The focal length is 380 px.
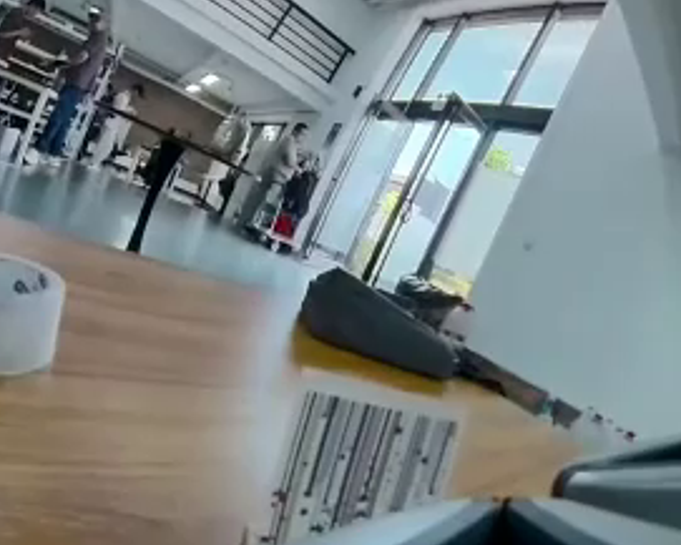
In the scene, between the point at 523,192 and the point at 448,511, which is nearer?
the point at 448,511

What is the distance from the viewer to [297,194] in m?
5.225

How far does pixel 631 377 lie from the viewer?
1990 millimetres

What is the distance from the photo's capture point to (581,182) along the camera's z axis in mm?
2645

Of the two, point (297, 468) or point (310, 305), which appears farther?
point (310, 305)

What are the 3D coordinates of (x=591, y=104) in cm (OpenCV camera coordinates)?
(208.3, -159.0, 273.6)

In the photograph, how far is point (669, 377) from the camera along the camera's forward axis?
70.35 inches

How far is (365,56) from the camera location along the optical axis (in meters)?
5.774

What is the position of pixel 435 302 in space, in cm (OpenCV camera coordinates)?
(83.1, 26.5, 331.5)

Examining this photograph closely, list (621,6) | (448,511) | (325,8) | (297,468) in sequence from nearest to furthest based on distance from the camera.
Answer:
(448,511) → (297,468) → (621,6) → (325,8)

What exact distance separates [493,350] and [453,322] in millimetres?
455

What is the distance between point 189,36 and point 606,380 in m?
6.830

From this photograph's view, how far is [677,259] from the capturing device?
192.5 cm

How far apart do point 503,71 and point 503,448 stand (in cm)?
482.4

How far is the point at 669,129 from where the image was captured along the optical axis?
1954 millimetres

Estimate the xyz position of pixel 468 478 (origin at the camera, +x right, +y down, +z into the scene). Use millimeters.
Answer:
(133, 238, 381)

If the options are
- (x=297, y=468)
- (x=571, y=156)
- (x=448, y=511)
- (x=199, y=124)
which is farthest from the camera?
(x=199, y=124)

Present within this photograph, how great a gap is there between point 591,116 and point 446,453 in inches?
140.66

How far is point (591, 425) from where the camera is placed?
204.7cm

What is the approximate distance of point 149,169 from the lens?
5.795 metres

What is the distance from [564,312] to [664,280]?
804 mm

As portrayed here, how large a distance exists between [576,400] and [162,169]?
2.855 m

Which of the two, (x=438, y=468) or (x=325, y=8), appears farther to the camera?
(x=325, y=8)
